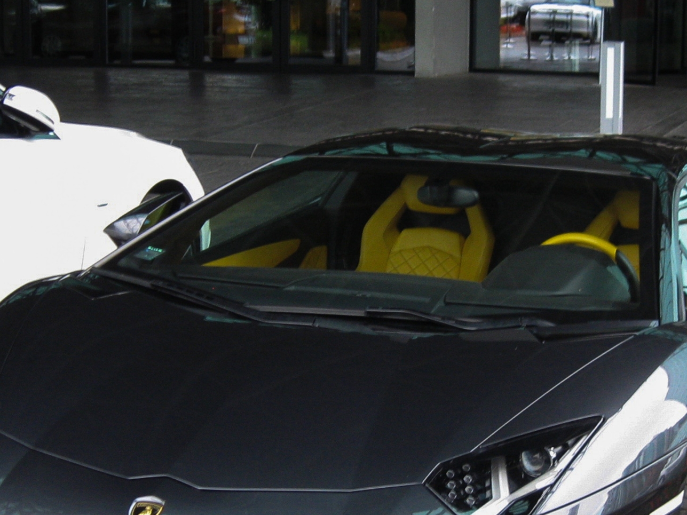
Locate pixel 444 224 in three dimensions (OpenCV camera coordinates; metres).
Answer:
(0.30, -0.10, 4.40)

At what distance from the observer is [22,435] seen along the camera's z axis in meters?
3.48

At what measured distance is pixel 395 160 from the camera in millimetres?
4453

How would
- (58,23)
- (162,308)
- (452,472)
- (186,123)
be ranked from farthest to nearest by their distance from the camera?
(58,23), (186,123), (162,308), (452,472)

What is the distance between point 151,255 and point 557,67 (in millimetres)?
18300

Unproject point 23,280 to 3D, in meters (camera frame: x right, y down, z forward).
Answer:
(-1.25, 0.09, 5.85)

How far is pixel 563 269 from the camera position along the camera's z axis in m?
4.04

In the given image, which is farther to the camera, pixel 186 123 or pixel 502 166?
pixel 186 123

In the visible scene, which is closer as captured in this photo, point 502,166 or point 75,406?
point 75,406

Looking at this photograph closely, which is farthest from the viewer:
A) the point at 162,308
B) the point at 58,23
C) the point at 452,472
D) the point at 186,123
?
the point at 58,23

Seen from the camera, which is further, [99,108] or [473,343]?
[99,108]

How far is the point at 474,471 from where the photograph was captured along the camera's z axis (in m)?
3.16

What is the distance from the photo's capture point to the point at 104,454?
3332mm

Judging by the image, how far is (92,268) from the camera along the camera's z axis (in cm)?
444

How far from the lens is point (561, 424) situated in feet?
10.7

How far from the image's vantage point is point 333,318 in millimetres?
3892

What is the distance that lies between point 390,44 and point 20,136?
16.0 metres

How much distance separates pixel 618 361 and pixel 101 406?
1238 millimetres

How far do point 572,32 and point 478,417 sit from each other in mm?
19406

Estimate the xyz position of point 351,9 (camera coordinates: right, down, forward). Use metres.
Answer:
(0.12, -3.62, 21.86)

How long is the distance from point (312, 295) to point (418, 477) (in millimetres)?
1020

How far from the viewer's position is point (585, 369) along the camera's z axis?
3473 millimetres

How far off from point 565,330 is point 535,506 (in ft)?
2.41
